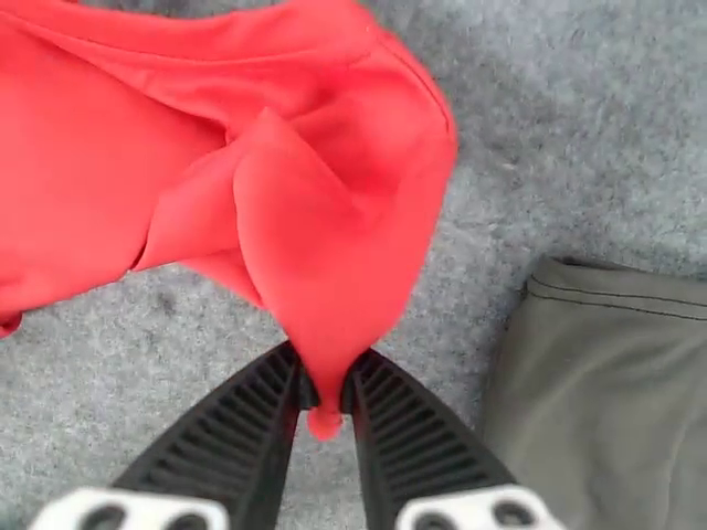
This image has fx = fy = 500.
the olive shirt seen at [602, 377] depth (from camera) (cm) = 23.2
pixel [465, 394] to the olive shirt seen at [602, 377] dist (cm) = 6.6
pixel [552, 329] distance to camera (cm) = 22.0
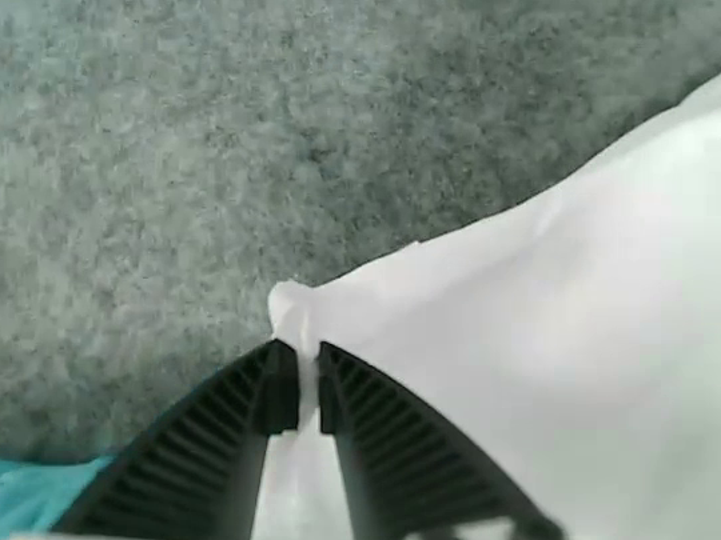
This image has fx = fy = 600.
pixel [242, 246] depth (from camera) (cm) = 16.3
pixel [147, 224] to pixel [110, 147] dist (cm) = 2.6
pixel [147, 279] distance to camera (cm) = 16.7
